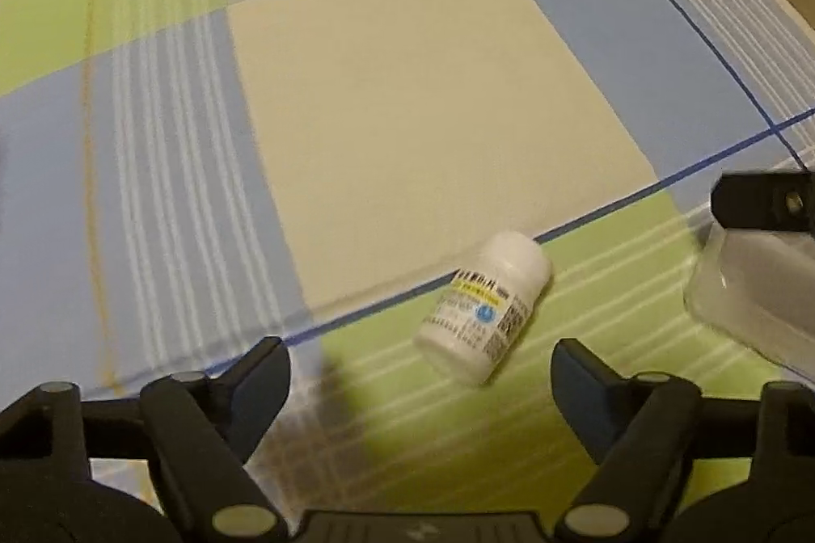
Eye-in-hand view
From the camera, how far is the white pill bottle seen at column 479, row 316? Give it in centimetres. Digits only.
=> 17.9
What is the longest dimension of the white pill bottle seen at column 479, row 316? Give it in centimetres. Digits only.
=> 5.1
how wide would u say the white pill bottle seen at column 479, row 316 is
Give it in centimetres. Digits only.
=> 2.7
